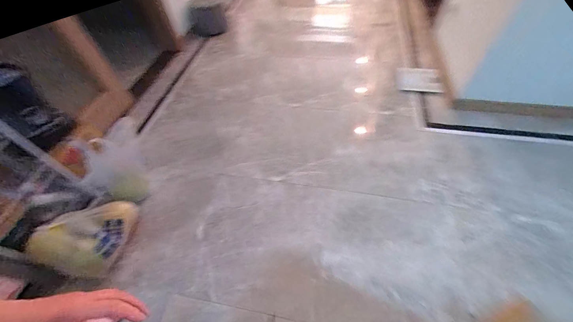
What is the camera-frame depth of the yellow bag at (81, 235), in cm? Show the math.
Edge pixels: (24, 251), (137, 222)
Real span across the line of sight ≈ 49.5 cm
Span in the image = sqrt((137 - 24)^2 + (251 - 222)^2) = 117 px
Focal length ≈ 240 px
Depth = focal length * real span / span in the image = 240 * 49.5 / 117 = 101.5 cm
